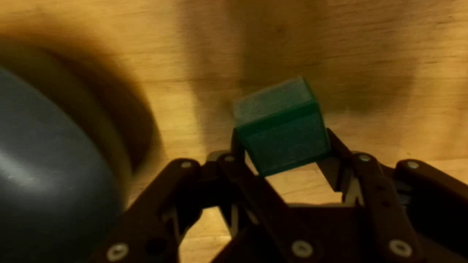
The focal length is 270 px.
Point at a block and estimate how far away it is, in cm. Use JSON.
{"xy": [283, 124], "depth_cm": 13.0}
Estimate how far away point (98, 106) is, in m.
0.156
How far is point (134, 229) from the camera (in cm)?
8.2
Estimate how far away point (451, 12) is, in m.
0.151
